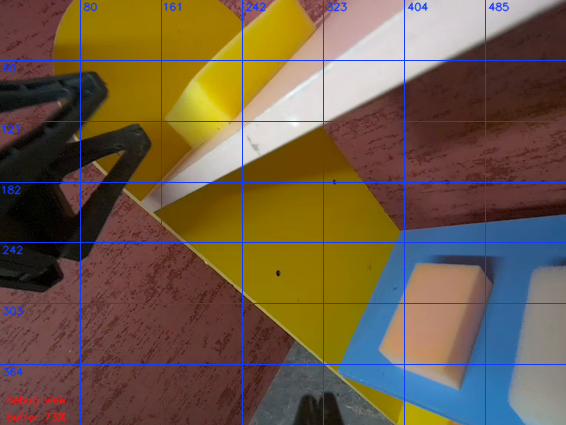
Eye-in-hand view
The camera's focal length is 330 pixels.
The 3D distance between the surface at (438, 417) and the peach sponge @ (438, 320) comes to 18.0 cm.
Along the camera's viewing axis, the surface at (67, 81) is 17.1 cm out.
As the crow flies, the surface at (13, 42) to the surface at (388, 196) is 67.1 cm.
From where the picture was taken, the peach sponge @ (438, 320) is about 28.1 cm away.
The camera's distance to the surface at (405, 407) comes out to 41.8 cm.
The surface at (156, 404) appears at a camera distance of 61.9 cm.
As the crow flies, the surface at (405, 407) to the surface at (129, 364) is 47.2 cm.
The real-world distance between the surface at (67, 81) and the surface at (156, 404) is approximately 60.7 cm.
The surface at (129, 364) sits 60.4 cm from the camera.
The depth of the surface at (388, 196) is 62.5 cm.
